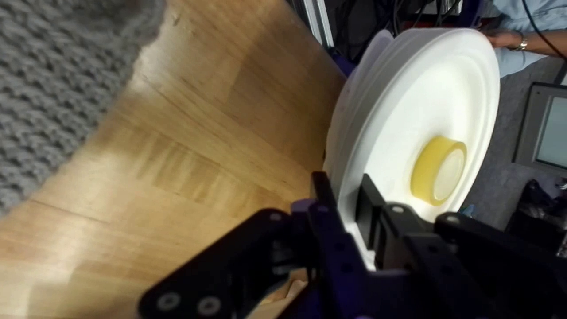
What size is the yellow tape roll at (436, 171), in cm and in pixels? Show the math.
Physical size ~ 4.4 cm
Opposite edges: (423, 200), (452, 139)
Apparent size = sqrt((452 - 423)**2 + (200 - 139)**2) = 68 px
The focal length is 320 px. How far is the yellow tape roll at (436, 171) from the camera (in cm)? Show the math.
Depth = focal length * physical size / apparent size = 320 * 4.4 / 68 = 20.7 cm
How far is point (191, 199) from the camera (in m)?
0.187
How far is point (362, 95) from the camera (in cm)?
15.0
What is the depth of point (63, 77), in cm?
11.6
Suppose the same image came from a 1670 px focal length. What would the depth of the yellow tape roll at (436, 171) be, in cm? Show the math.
Depth = focal length * physical size / apparent size = 1670 * 4.4 / 68 = 108.1 cm
